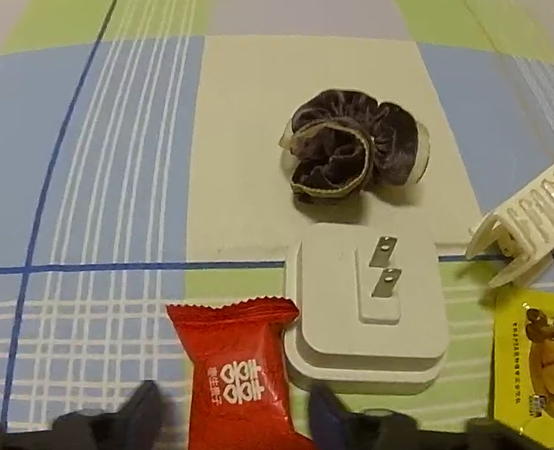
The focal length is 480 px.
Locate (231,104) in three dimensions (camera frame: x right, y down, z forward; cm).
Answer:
(-2.5, -6.8, 26.5)

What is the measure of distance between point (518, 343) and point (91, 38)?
31.2 cm

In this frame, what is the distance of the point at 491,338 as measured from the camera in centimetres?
19.7

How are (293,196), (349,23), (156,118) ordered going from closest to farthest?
(293,196)
(156,118)
(349,23)

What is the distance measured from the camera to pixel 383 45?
0.315 m

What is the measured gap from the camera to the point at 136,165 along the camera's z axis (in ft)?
0.771

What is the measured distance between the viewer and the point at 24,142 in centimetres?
24.0

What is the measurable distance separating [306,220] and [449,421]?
0.357 feet

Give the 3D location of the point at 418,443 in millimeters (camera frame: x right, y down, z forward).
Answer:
(29, 42, 85)

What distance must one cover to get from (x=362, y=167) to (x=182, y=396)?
115mm

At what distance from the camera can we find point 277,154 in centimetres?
24.5

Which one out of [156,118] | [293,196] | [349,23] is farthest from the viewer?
[349,23]

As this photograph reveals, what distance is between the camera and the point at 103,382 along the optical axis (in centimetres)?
17.1

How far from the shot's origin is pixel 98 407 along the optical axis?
0.541 feet

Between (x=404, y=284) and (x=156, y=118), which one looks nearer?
(x=404, y=284)

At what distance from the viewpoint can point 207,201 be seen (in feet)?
0.738

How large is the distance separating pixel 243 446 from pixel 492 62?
31.1 centimetres

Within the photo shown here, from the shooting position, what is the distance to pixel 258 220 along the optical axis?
0.221 meters

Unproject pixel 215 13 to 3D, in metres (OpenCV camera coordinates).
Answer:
(-0.041, -0.152, 0.321)

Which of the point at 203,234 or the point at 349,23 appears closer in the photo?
the point at 203,234

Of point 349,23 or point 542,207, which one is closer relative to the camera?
point 542,207

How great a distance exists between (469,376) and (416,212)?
84mm

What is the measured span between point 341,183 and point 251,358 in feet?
0.273
